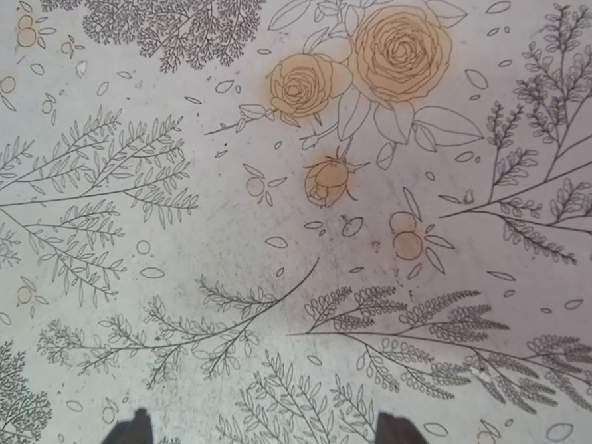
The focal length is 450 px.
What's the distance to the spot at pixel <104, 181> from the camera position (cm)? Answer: 19.7
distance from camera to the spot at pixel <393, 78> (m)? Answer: 0.182
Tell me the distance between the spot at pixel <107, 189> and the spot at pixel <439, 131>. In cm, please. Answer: 14.4
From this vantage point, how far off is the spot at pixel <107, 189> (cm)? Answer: 19.7
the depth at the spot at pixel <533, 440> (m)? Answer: 0.166
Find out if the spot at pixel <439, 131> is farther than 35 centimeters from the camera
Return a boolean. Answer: false
